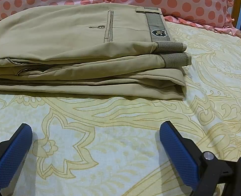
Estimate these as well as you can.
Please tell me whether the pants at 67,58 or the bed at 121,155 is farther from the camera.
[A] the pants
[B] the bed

A

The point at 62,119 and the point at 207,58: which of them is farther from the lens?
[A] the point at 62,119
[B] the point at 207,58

B

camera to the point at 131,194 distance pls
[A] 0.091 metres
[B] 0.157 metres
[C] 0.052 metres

A

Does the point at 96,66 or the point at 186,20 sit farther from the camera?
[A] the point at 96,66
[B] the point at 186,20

B

